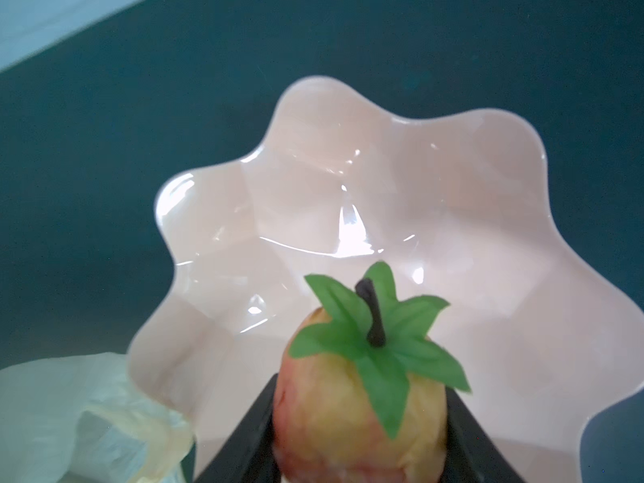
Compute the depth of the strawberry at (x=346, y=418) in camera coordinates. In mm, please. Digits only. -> 60
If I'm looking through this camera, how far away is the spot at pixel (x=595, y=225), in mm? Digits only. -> 148
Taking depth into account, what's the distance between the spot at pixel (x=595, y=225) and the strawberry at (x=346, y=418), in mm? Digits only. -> 191
